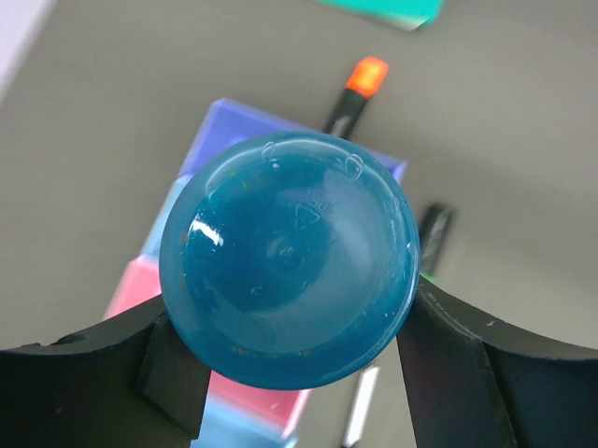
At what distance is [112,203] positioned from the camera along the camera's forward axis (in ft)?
1.224

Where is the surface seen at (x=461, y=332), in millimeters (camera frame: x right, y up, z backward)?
(34, -24, -79)

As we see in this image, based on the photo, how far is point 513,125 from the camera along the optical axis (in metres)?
0.370

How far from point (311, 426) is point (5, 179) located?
401 millimetres

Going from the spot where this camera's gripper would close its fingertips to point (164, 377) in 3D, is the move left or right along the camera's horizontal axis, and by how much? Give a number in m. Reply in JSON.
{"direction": "left", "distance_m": 0.035}

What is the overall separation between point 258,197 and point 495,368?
6.0cm

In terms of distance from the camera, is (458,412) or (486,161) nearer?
(458,412)

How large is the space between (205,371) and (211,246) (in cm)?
5.9

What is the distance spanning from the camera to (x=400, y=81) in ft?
1.249

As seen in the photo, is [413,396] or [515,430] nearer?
[515,430]

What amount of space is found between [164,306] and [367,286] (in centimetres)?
5.4

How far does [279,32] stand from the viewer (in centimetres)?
39.4

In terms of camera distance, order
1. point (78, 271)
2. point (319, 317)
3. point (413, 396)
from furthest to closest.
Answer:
1. point (78, 271)
2. point (413, 396)
3. point (319, 317)

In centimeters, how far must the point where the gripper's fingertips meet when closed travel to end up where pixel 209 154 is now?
21.9

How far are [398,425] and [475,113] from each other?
315 mm

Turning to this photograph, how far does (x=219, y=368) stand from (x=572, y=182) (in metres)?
0.407

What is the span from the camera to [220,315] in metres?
0.083

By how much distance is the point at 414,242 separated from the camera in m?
0.083

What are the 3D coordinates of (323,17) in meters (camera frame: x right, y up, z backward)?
(0.022, 0.226, -0.394)

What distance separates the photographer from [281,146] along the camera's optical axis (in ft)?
0.293

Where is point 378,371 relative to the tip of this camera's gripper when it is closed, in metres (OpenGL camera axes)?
(0.069, -0.119, -0.192)

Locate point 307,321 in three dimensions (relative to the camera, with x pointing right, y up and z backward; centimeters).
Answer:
(0.1, -2.2, -8.3)

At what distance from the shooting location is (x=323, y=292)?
0.279ft

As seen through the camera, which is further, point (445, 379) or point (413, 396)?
point (413, 396)

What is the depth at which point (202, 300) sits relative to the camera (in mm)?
84

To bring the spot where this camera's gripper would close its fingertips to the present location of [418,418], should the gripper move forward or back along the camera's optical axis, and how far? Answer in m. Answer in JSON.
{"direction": "back", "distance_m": 0.039}

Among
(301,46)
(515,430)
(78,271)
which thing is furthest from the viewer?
(301,46)
